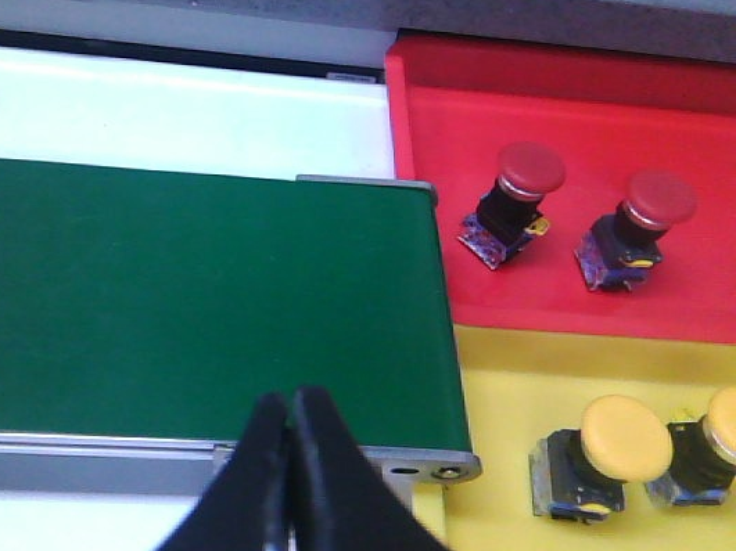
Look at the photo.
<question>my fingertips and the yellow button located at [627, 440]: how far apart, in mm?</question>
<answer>225 mm.</answer>
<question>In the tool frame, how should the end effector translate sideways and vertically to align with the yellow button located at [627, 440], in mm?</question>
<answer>137 mm right, 102 mm down.</answer>
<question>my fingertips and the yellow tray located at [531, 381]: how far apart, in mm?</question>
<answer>302 mm.</answer>
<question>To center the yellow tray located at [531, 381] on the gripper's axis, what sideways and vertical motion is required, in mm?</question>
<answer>132 mm right, 129 mm down.</answer>
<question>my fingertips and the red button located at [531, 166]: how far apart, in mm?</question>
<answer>308 mm.</answer>
